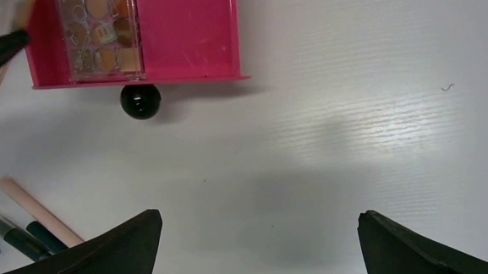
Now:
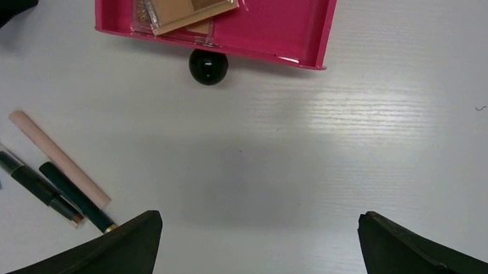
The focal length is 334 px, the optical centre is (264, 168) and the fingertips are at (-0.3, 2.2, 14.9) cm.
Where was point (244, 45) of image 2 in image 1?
[175, 74]
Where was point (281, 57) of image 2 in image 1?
[207, 78]
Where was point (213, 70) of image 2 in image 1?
[145, 104]
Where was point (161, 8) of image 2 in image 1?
[90, 54]
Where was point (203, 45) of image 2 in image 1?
[131, 80]
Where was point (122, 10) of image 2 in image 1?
[59, 67]
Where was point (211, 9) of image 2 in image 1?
[131, 46]
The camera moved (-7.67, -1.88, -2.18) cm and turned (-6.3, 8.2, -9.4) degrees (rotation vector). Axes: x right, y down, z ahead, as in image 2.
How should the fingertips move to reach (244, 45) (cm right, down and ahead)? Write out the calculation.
In image 1: (175, 74)
Lens distortion: small
With the camera's turn undone = (175, 74) rotated by (6.3, -8.2, 9.4) degrees = (138, 8)
Parallax in x = 138 - 244 = -106 px
Pixels from centre = 138 - 264 = -126 px
Depth = (focal length × move right - pixels from centre × move ahead) / parallax = (334 × (-7.67) - (-126) × (-2.18)) / (-106) = (-2561.78 - 274.68) / (-106) = -2836.46 / (-106) = 26.8 cm
Right of the camera = (x - centre x) × depth / focal length = (244 - 264) × 26.8 / 334 = -1.6 cm
Down from the camera = (y - centre y) × depth / focal length = (45 - 168) × 26.8 / 334 = -9.9 cm
From the fingertips = (right, down, depth) - fingertips = (-1.6, -9.9, 26.8) - (-0.3, 2.2, 14.9) = (-1.3, -12.1, 11.9) cm
Would closing now pinch that exact spot? no
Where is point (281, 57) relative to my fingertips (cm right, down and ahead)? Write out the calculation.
In image 1: (207, 78)
Lens distortion: small
With the camera's turn undone = (207, 78) rotated by (6.3, -8.2, 9.4) degrees = (173, 21)
Parallax in x = 173 - 281 = -108 px
Pixels from centre = 173 - 264 = -91 px
Depth = (focal length × move right - pixels from centre × move ahead) / parallax = (334 × (-7.67) - (-91) × (-2.18)) / (-108) = (-2561.78 - 198.38) / (-108) = -2760.16 / (-108) = 25.6 cm
Right of the camera = (x - centre x) × depth / focal length = (281 - 264) × 25.6 / 334 = 1.3 cm
Down from the camera = (y - centre y) × depth / focal length = (57 - 168) × 25.6 / 334 = -8.5 cm
From the fingertips = (right, down, depth) - fingertips = (1.3, -8.5, 25.6) - (-0.3, 2.2, 14.9) = (1.6, -10.7, 10.7) cm
Would closing now pinch that exact spot? no
